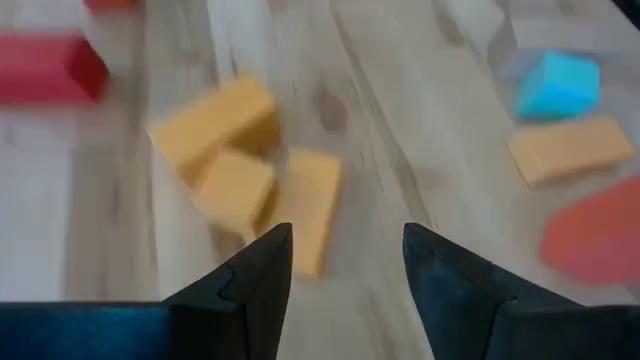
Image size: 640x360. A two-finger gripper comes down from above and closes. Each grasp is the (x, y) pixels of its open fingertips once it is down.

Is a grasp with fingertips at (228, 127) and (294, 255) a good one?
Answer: No

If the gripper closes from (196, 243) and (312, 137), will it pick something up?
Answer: Yes

